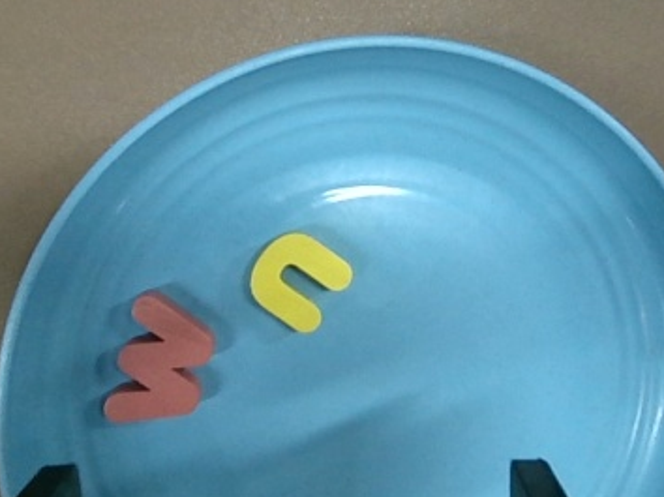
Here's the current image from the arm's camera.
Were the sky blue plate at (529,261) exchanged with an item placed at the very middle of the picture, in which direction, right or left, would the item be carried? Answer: right
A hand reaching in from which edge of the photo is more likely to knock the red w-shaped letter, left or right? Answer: left
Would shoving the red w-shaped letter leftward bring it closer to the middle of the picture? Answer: no
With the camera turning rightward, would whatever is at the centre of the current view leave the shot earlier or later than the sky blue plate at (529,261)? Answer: earlier
